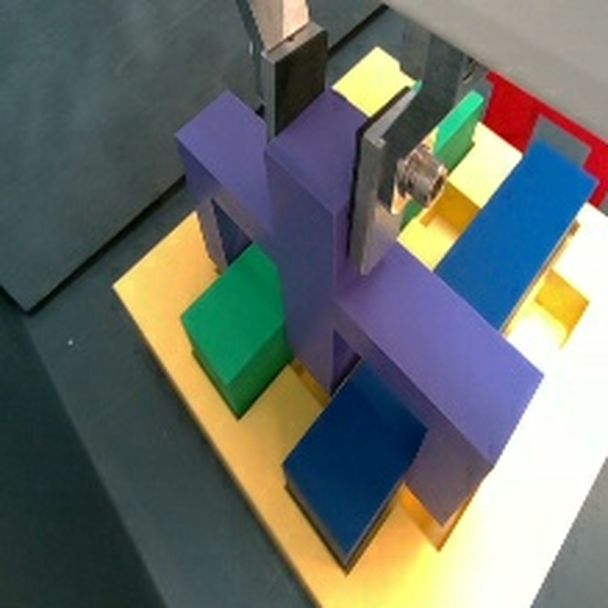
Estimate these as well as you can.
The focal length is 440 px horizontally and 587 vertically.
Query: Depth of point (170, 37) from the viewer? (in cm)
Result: roughly 33.0 cm
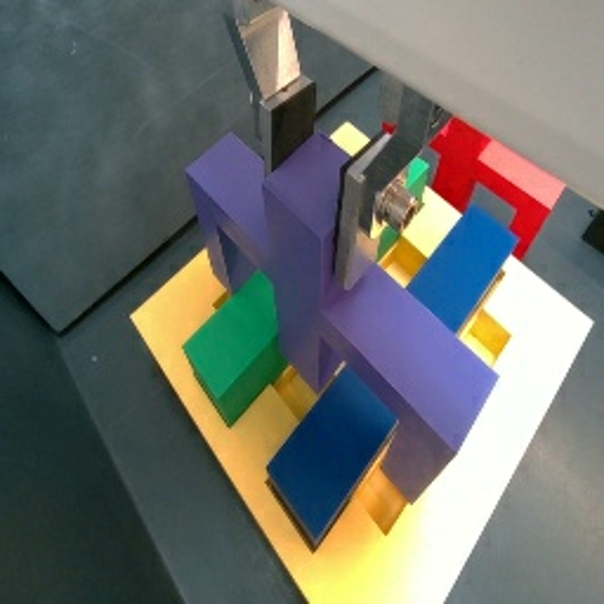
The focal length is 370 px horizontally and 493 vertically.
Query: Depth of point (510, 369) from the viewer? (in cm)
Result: roughly 23.9 cm
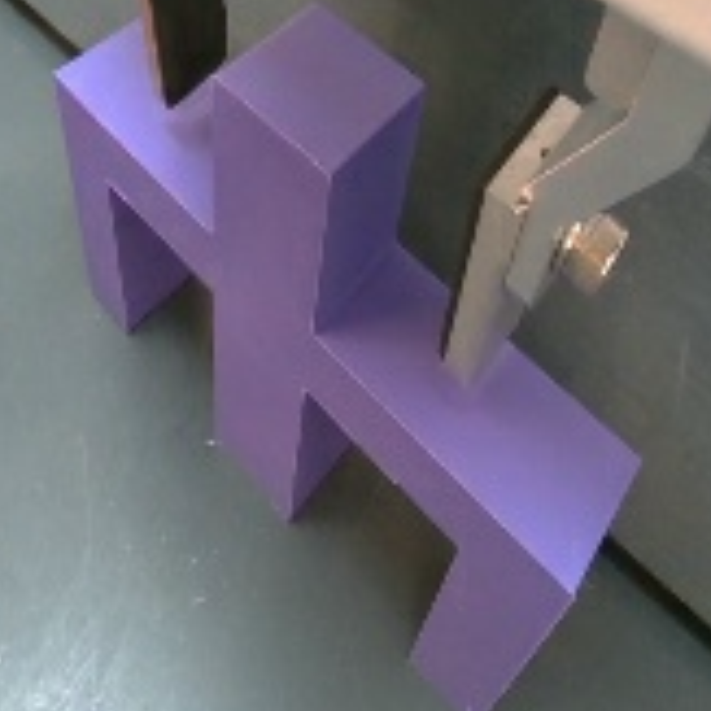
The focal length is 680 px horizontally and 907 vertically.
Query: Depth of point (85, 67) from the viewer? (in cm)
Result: roughly 17.6 cm
